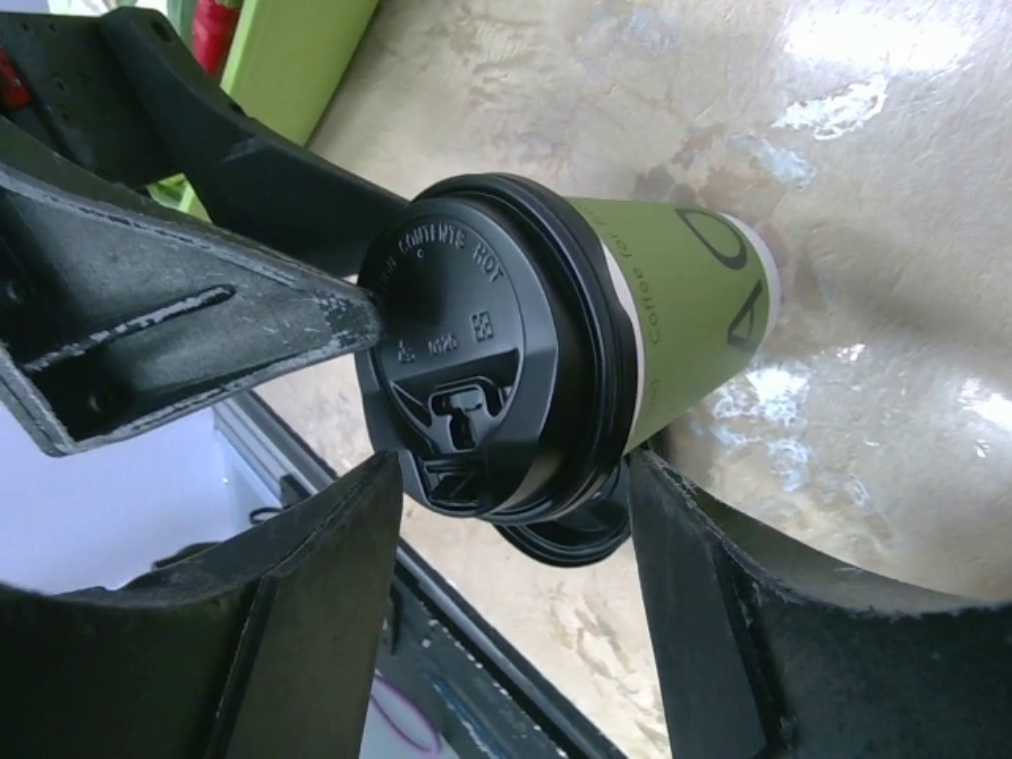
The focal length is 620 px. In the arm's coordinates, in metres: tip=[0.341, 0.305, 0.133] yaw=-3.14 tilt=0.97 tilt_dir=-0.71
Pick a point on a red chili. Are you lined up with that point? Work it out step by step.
Red chili: at (209, 43)
Spot straight below the gripper: (512, 464)
Error right in the image ≈ -0.262 m
Error up in the image ≈ 0.135 m
Image right, in the arm's axes = (cos(yaw), sin(yaw)) = (cos(-3.14), sin(-3.14)) = (-1.000, -0.002)
Image up, in the arm's axes = (-sin(yaw), cos(yaw)) = (0.002, -1.000)
Move = error right × image right + error up × image up = -0.262 × (-1.000, -0.002) + 0.135 × (0.002, -1.000) = (0.262, -0.134) m
Goal = tip + move = (0.341, 0.305) + (0.262, -0.134) = (0.603, 0.171) m
Distance to move = √(0.262² + (-0.134)²) = 0.294 m
Lined up (within 0.02 m)? 0.294 ≥ 0.02, so no
